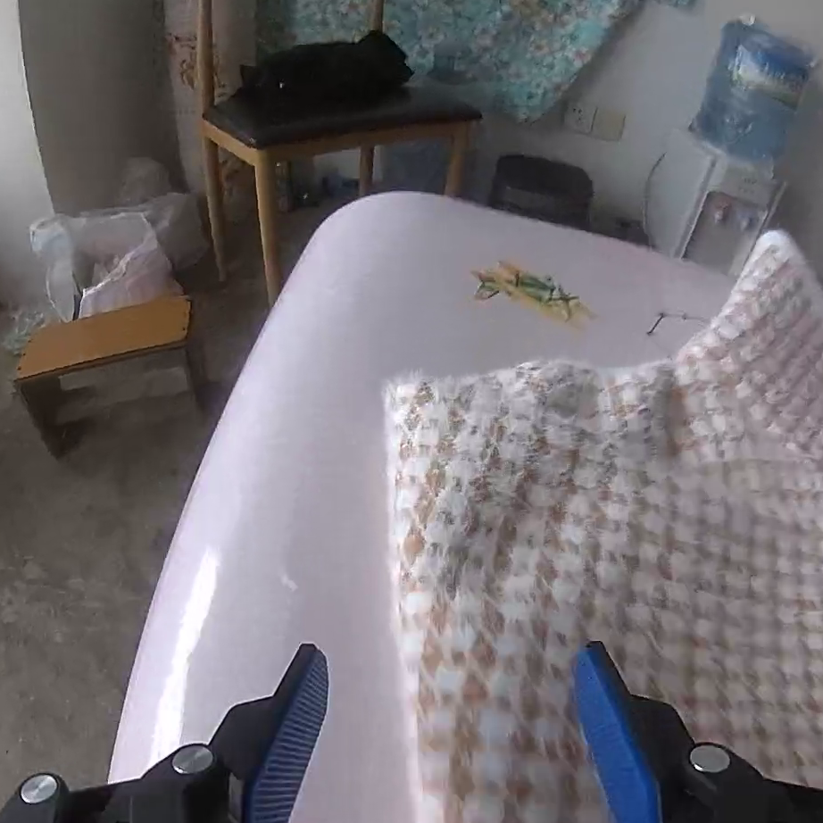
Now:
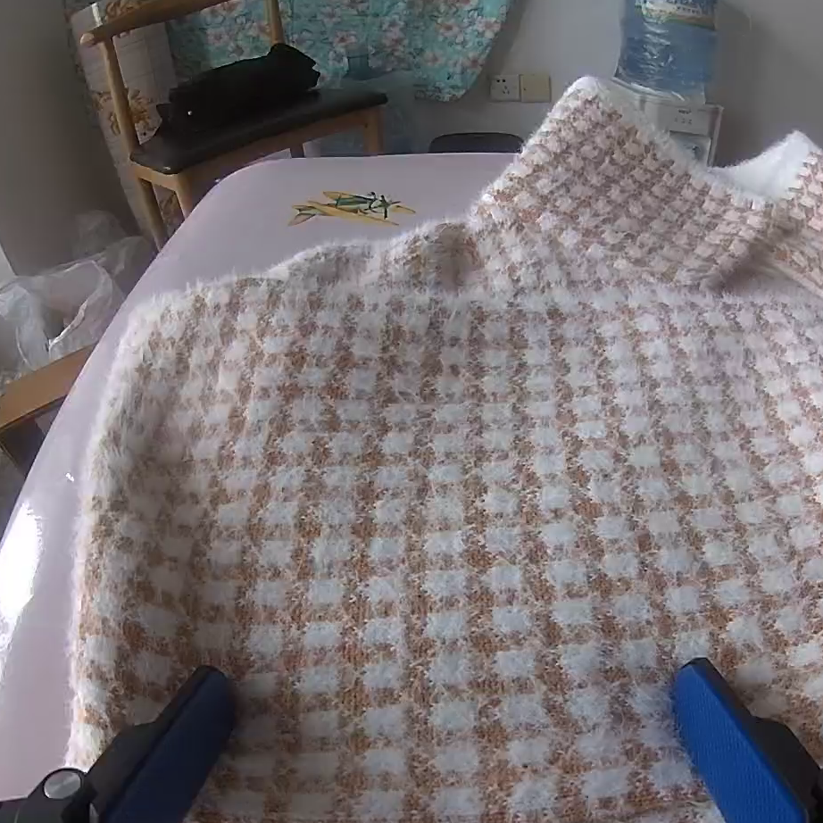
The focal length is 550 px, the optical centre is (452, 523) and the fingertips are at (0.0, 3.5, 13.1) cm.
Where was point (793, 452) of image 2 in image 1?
out of view
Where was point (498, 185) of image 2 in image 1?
[708, 341]
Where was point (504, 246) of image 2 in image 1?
[707, 408]
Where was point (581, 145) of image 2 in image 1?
[775, 314]
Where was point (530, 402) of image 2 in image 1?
[781, 608]
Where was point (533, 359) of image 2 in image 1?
[783, 568]
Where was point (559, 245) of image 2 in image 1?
[749, 417]
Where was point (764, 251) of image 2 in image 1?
out of view
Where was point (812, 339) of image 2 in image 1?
out of view
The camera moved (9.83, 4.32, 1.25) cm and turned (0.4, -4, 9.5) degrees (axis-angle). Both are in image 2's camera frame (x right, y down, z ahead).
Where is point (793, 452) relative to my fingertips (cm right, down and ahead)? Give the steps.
Match in image 1: out of view, so can't triangulate
Depth by eye ≈ 13.7 cm
Right of the camera ≈ 9.9 cm
Down from the camera ≈ -2.1 cm
From the fingertips = (right, down, depth) - fingertips = (9.9, -2.1, 13.7) - (0.0, 3.5, 13.1) = (9.9, -5.6, 0.6) cm
Between the fingers? no
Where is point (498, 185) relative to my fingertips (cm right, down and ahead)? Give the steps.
Match in image 1: (708, 341)
Lens distortion: too large to triangulate
Depth by eye ≈ 20.4 cm
Right of the camera ≈ 2.0 cm
Down from the camera ≈ -14.5 cm
From the fingertips = (right, down, depth) - fingertips = (2.0, -14.5, 20.4) - (0.0, 3.5, 13.1) = (2.0, -18.0, 7.3) cm
Between the fingers? no
